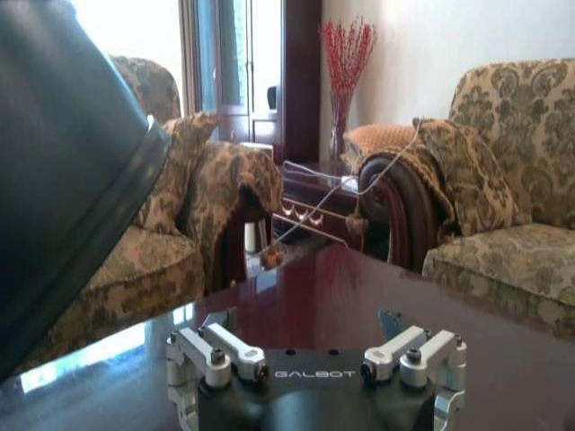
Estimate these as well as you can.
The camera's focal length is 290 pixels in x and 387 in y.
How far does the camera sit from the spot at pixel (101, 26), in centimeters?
278.3cm

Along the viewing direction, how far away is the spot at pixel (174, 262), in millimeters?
859mm

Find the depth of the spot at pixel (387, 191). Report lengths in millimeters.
1089mm

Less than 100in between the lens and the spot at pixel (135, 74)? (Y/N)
Y

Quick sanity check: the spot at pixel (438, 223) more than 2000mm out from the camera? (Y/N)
N

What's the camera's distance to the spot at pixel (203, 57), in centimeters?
315.0cm

